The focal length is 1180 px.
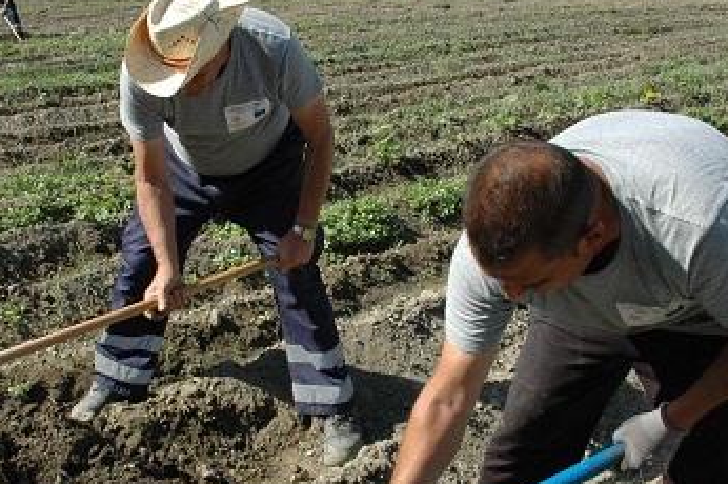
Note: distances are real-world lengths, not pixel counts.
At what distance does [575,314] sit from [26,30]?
17100mm

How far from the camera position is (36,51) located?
50.8ft

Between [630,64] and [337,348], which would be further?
[630,64]

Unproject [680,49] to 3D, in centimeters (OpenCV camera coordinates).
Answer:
(470, -285, 1777)

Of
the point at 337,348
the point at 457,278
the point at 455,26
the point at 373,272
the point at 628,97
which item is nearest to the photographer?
the point at 457,278

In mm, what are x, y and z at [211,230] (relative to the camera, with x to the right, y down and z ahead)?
(-889, -67, 6861)

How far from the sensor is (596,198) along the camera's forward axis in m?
2.39

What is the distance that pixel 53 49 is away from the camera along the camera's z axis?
15.7 metres

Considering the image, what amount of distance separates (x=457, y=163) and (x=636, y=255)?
6667 mm

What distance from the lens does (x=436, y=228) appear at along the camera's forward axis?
24.8 feet

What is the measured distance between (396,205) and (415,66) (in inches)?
292

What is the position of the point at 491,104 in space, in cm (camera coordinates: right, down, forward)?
(127, -138, 1192)

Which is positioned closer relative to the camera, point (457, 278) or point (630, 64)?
point (457, 278)

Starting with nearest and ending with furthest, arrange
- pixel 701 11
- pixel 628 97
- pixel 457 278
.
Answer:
pixel 457 278 < pixel 628 97 < pixel 701 11

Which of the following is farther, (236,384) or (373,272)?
(373,272)

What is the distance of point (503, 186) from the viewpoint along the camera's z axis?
2.27m

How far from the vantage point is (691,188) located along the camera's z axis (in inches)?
100.0

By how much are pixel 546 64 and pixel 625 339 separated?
12664 millimetres

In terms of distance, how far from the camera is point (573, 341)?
3288 millimetres

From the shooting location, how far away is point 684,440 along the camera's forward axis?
3.09m

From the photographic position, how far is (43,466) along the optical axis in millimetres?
4328

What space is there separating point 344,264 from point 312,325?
1978 mm

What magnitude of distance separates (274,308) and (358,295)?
602 mm
